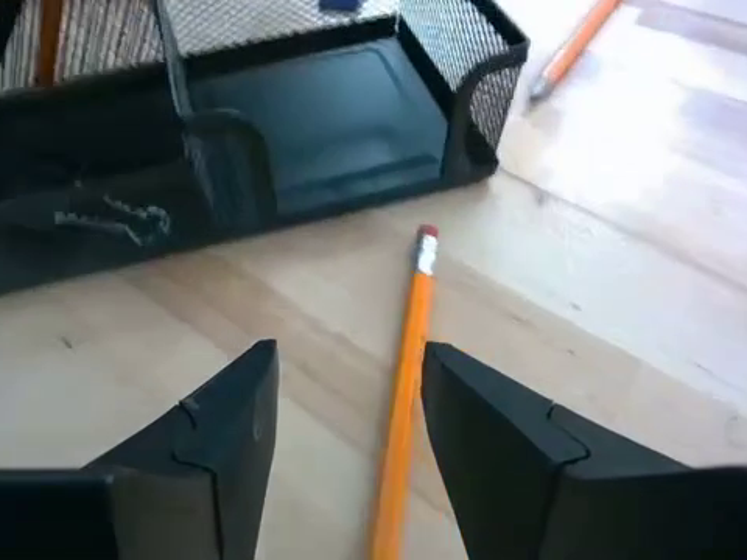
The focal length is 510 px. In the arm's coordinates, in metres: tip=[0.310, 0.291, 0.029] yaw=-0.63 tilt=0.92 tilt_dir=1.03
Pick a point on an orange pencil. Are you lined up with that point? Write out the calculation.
Orange pencil: pixel (388, 520)
Where the gripper would land if it went straight down: (365, 415)
Gap right in the picture: about 0.005 m
Gap up in the picture: about -0.027 m
Picture right, in the arm's axes = (cos(yaw), sin(yaw)) = (cos(-0.63), sin(-0.63)) = (0.808, -0.589)
Picture up, in the arm's axes = (-sin(yaw), cos(yaw)) = (0.589, 0.808)
Move = gap right * picture right + gap up * picture up = 0.005 * (0.808, -0.589) + (-0.027) * (0.589, 0.808) = (-0.012, -0.025) m
New position = tip + move = (0.310, 0.291) + (-0.012, -0.025) = (0.298, 0.266) m
Length of the move = sqrt((-0.012)^2 + (-0.025)^2) = 0.028 m
Lined up (within 0.02 m)? 0.028 >= 0.02, so no
